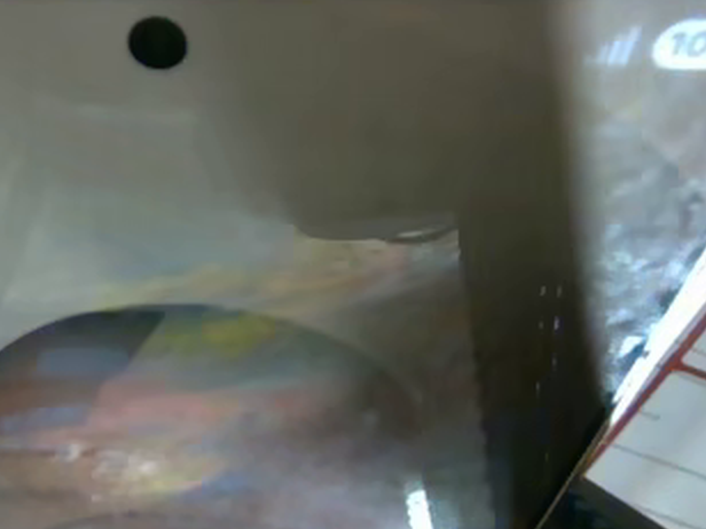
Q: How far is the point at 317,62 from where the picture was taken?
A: 2 inches
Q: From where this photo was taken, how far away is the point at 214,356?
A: 3 inches
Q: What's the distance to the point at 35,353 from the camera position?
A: 3 inches
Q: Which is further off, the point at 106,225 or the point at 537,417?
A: the point at 537,417
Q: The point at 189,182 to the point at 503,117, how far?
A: 1 inch
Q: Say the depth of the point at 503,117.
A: 2 inches
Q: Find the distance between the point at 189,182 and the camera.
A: 2 inches
